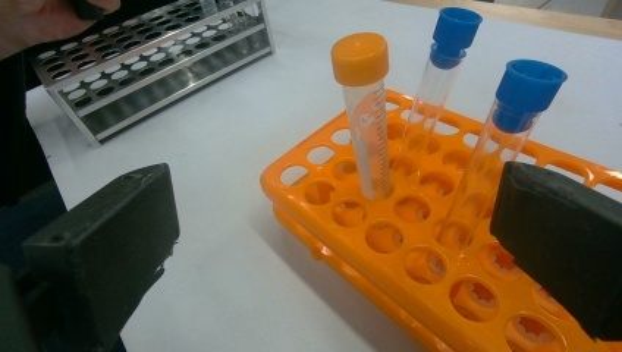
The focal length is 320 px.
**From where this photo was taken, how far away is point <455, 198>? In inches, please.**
5.4 in

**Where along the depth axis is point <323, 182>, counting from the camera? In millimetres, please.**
185 mm

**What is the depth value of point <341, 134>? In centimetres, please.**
22.2 cm

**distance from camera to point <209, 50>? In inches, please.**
14.3 in

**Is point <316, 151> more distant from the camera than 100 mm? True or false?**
true

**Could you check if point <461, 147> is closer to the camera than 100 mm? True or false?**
false

